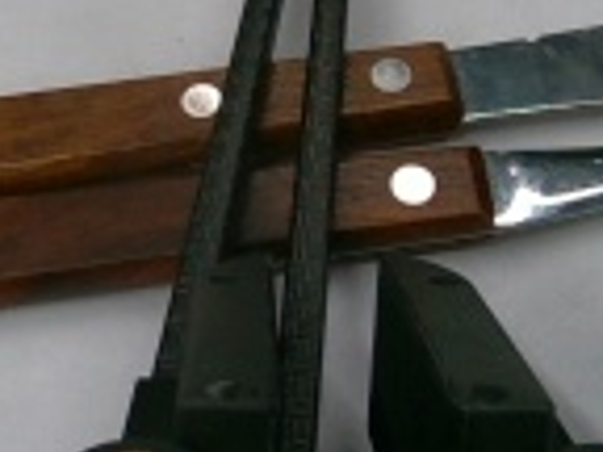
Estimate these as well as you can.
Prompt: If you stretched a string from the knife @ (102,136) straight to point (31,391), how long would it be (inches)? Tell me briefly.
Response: Estimated: 1.4 inches.

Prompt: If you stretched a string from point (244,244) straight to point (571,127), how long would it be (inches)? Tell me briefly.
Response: Estimated: 2.1 inches.

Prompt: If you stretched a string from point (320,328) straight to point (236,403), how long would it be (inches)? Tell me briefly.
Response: Estimated: 0.9 inches.

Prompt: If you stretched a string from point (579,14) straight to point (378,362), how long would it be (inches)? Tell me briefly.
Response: Estimated: 3.1 inches.

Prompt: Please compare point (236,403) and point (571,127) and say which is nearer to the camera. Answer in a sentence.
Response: Point (236,403) sits closer.

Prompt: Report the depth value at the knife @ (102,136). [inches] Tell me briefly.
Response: Maybe 5.0 inches.

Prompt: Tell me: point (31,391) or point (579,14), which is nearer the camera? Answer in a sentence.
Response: Point (31,391) is in front.

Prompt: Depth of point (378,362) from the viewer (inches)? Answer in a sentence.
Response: I'd say 3.7 inches.

